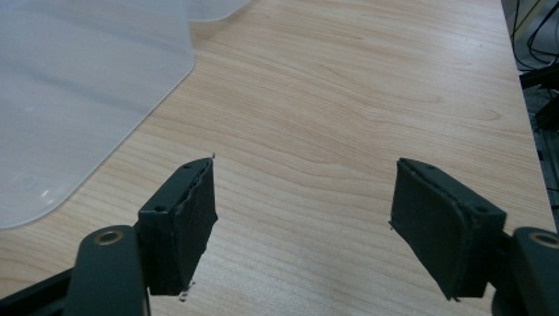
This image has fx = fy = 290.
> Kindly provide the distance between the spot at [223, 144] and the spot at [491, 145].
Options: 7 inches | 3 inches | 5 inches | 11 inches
7 inches
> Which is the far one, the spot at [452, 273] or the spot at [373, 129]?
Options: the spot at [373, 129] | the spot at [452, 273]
the spot at [373, 129]
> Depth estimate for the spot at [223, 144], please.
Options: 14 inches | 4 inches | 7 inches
7 inches
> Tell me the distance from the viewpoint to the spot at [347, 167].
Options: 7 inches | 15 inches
7 inches
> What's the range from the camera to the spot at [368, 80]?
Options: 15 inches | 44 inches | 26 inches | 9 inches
9 inches
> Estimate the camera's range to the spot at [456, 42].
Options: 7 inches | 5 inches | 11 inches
11 inches
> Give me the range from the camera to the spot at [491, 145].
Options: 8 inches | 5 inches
8 inches
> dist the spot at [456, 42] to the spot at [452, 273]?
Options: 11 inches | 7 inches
11 inches
